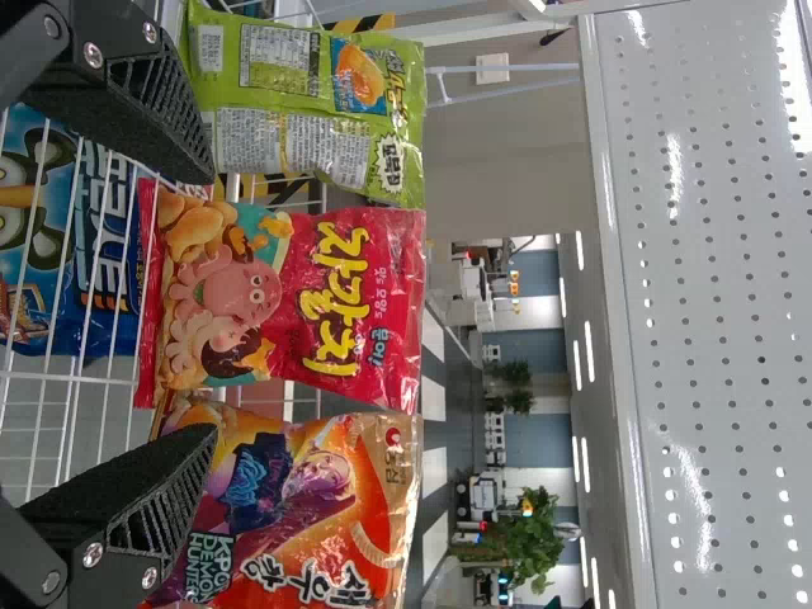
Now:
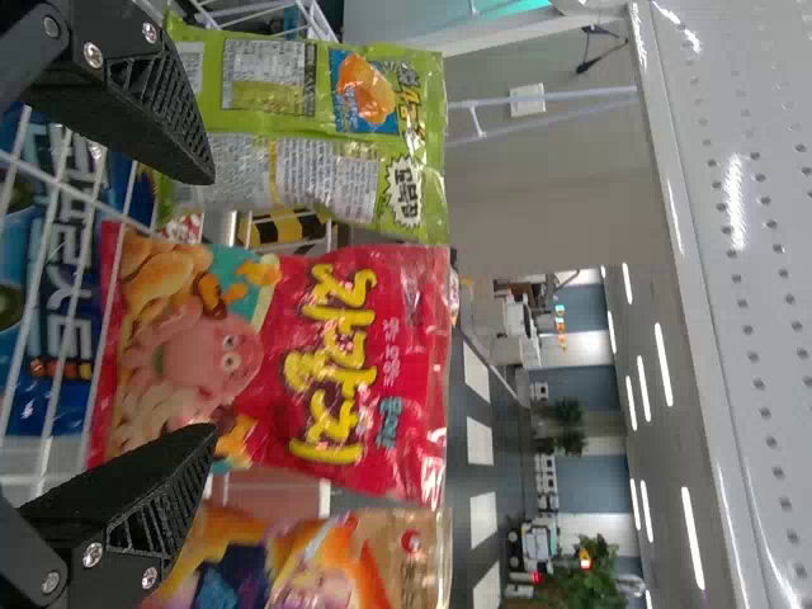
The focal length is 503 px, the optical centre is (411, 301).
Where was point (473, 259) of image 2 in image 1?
[439, 221]
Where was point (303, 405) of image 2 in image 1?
[314, 330]
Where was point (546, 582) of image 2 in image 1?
[490, 530]
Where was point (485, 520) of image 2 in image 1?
[436, 473]
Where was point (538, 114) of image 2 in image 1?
[502, 83]
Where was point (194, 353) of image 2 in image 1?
[228, 288]
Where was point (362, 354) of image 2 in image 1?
[358, 294]
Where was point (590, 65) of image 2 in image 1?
[553, 38]
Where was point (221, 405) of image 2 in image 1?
[251, 328]
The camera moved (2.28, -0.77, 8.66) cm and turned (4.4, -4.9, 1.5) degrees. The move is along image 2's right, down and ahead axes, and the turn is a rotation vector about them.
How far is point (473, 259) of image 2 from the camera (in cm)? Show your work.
Match in image 1: (439, 221)
Lens distortion: small
Corrected for the turn = (439, 221) rotated by (-4.4, 4.9, -1.5) degrees = (480, 258)
Shift in x = 480 − 473 = 7 px, too small to triangulate
Estimated depth ≈ 217.4 cm
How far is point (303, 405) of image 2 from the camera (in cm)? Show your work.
Match in image 1: (314, 330)
Lens distortion: small
Corrected for the turn = (314, 330) rotated by (-4.4, 4.9, -1.5) degrees = (359, 370)
Shift in x = 359 − 303 = 56 px
Pixels from centre = 359 − 411 = -52 px
Depth = (focal length × move right − pixels from centre × move ahead) ÷ shift = (503 × 2.28 − (-52) × 8.66) ÷ 56 = (1146.84 − (-450.32)) ÷ 56 = 1597.16 ÷ 56 = 28.5 cm
